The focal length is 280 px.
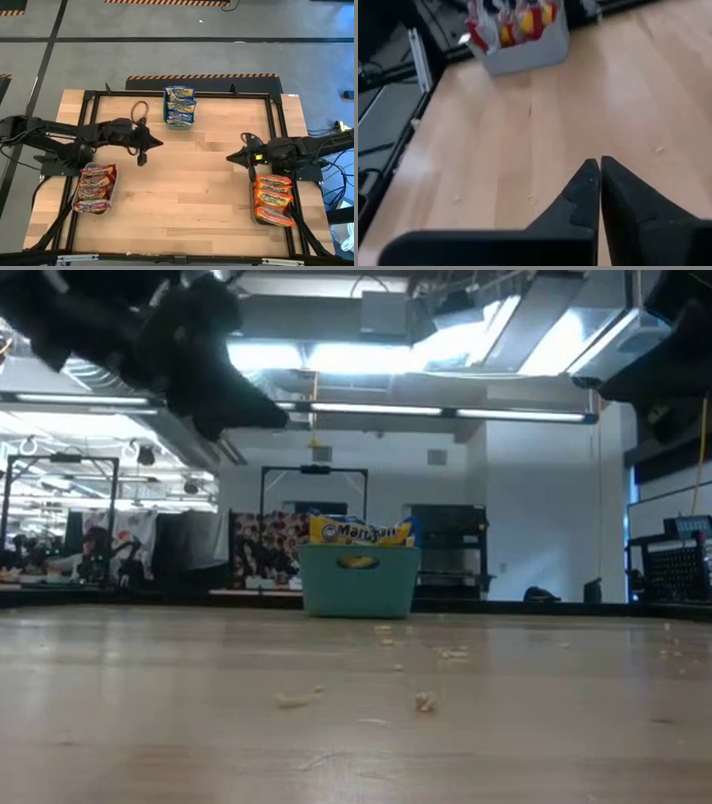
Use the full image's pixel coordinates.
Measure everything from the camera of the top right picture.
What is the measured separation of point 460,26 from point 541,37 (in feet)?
0.815

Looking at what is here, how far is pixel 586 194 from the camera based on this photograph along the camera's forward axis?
0.243 feet

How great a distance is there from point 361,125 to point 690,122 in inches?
24.65

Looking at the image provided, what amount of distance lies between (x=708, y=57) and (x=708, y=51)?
0.018 metres

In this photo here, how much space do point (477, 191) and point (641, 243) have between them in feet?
1.104

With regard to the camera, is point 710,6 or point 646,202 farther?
point 710,6

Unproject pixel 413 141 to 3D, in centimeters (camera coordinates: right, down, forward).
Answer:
(-21.0, 1.5, 51.8)

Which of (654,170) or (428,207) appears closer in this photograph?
(654,170)

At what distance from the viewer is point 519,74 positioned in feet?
1.857

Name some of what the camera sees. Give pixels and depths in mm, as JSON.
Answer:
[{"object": "pale bin", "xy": [522, 50], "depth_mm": 539}]

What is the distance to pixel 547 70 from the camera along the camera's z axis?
542 mm

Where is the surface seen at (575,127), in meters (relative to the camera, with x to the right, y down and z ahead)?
(0.059, -0.008, 0.400)

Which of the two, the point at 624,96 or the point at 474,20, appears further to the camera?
the point at 474,20

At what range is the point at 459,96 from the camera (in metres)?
0.581

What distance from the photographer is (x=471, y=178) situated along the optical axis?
0.398 meters

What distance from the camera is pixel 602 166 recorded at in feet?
0.323

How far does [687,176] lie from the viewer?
282 millimetres

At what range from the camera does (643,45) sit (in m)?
0.493
